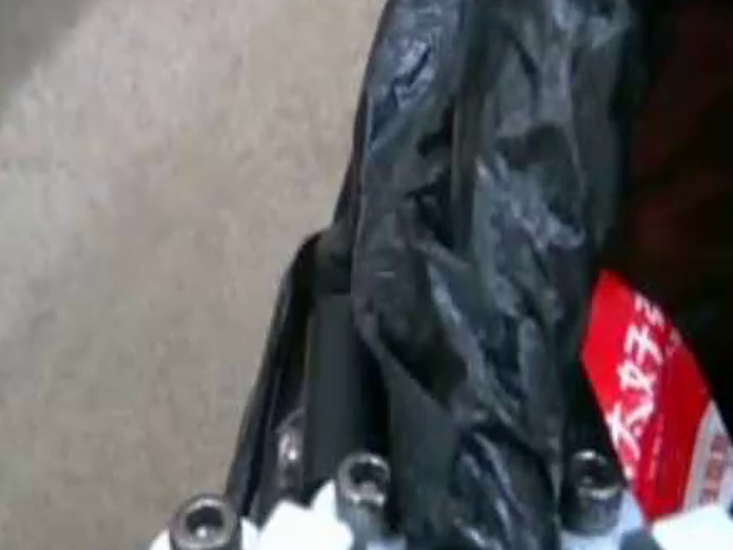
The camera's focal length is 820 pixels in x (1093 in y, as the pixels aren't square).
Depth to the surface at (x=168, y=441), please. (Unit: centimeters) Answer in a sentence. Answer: From the lens, the surface at (x=168, y=441) is about 46.8 cm away.
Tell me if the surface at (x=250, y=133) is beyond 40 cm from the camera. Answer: Yes.
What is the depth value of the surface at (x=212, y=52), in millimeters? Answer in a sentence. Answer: Seen from the camera, the surface at (x=212, y=52) lies at a depth of 583 mm.
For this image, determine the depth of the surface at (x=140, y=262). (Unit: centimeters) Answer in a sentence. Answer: The range from the camera to the surface at (x=140, y=262) is 51.1 cm.
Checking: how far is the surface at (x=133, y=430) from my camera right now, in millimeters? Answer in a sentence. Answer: The surface at (x=133, y=430) appears at a camera distance of 468 mm.
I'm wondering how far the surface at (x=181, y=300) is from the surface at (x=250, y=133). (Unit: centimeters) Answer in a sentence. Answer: Measured point to point, the surface at (x=250, y=133) and the surface at (x=181, y=300) are 10.7 cm apart.
